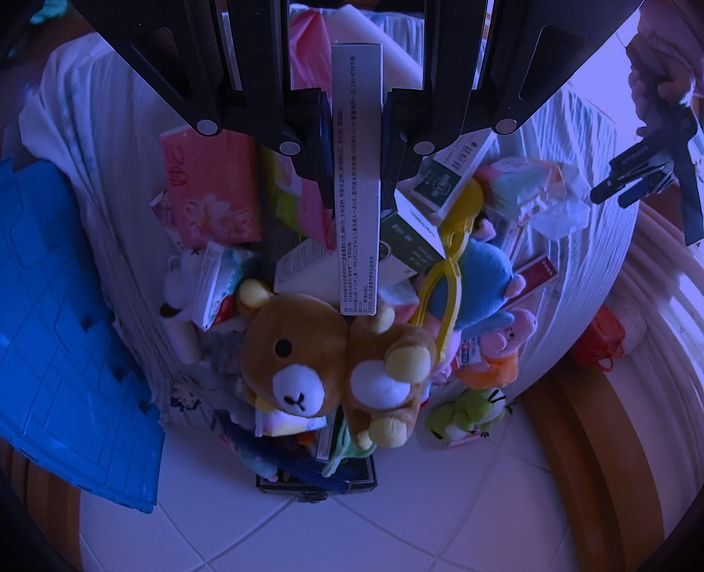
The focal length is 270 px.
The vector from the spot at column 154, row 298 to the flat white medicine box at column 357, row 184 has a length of 37 cm.
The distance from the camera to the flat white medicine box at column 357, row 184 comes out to 10 cm.
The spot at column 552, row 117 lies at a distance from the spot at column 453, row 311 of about 28 cm.
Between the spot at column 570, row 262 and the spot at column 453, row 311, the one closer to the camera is the spot at column 453, row 311.
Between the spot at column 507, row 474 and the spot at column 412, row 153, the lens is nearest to the spot at column 412, row 153.
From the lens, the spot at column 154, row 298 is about 31 cm away.
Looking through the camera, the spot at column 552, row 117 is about 24 cm away.
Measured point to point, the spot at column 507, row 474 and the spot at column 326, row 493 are 54 cm apart.
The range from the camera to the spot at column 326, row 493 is 47 cm.
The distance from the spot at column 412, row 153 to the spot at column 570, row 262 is 48 cm.
